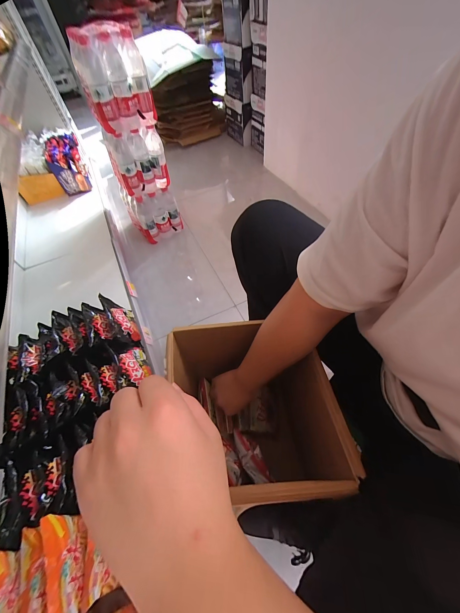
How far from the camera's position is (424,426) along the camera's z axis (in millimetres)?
314

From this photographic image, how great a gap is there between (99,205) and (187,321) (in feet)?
2.47

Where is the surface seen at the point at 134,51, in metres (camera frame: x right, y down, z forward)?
(-0.258, -0.693, 0.671)

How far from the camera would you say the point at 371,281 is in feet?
0.86

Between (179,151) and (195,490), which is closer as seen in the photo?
(195,490)

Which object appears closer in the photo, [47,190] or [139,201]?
[139,201]

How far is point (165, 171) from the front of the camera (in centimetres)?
95.7

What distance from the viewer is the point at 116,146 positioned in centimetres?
84.9

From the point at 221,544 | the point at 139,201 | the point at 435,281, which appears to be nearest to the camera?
the point at 221,544

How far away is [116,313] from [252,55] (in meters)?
1.39

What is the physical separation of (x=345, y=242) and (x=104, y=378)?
0.57 m

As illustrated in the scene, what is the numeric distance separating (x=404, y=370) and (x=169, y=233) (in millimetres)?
1033

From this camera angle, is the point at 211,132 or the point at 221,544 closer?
the point at 221,544

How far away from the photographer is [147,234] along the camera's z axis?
3.572 ft

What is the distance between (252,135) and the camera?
1497mm

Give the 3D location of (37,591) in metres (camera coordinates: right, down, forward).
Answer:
(-0.282, 0.417, 0.362)

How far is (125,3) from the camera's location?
1.48 meters

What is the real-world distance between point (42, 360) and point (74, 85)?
89.97 inches

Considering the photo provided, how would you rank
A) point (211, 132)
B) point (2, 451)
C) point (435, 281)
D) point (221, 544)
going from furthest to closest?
point (211, 132) > point (2, 451) > point (435, 281) > point (221, 544)

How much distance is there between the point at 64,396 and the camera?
55.5 centimetres

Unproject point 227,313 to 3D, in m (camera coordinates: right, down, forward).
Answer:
(-0.009, 0.026, 0.922)

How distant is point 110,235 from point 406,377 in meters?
1.07

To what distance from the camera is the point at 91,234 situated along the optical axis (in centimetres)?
101.7
